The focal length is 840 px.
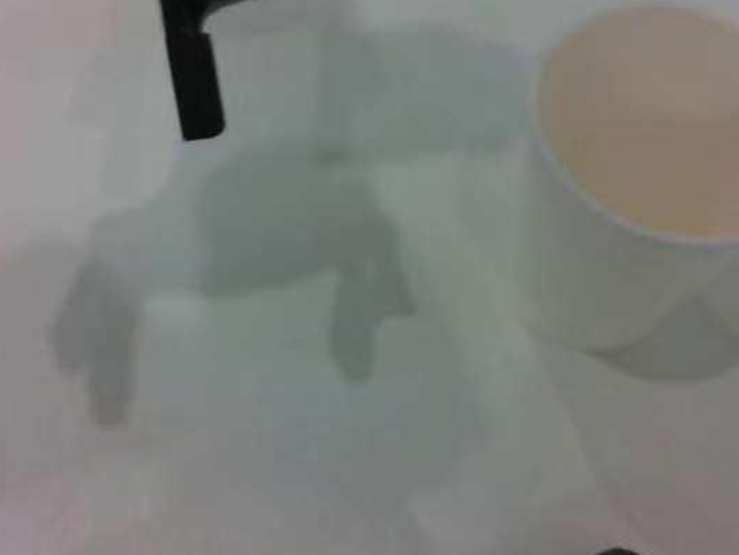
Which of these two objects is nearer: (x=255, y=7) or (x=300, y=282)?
(x=300, y=282)

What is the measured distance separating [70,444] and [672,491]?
7.36 inches

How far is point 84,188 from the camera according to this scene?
0.306 m

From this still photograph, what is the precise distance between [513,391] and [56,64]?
21.3 cm

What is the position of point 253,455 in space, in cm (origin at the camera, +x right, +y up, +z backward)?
(-3.6, -5.5, -26.2)

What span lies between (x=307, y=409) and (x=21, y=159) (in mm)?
141

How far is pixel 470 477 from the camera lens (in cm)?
26.2

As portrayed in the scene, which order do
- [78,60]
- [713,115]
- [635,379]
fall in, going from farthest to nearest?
[78,60], [635,379], [713,115]

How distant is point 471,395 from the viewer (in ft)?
0.902

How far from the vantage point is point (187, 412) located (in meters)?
0.268

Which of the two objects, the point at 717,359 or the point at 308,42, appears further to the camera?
the point at 308,42

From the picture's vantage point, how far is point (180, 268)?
293 millimetres

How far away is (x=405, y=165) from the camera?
31.8 centimetres

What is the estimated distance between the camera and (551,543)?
9.97 inches

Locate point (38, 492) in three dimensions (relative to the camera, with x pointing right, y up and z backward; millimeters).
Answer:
(-98, -64, -253)

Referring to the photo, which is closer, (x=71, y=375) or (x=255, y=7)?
(x=71, y=375)

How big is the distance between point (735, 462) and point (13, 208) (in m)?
0.257

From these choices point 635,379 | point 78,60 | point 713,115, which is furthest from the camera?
point 78,60

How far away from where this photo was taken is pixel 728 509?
26.1 centimetres

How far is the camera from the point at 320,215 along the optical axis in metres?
0.306

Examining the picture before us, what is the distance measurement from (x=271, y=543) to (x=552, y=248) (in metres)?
0.119

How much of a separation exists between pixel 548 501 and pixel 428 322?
0.070m

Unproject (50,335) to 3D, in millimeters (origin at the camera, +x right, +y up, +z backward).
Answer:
(-103, -19, -278)
